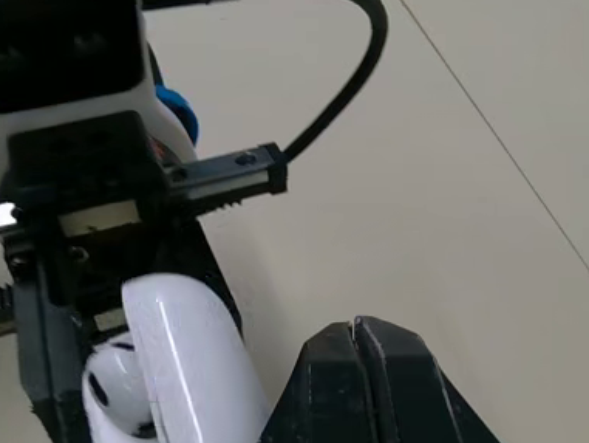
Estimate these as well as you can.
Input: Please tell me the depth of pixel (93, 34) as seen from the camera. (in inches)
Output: I'd estimate 4.7 inches.
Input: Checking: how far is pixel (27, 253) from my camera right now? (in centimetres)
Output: Close to 14.1 centimetres.
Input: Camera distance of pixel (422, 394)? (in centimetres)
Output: About 6.8 centimetres from the camera.
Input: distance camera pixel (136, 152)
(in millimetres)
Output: 145 millimetres from the camera.
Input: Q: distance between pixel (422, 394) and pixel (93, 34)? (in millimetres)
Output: About 91 millimetres apart.
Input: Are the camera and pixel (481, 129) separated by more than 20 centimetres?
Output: yep
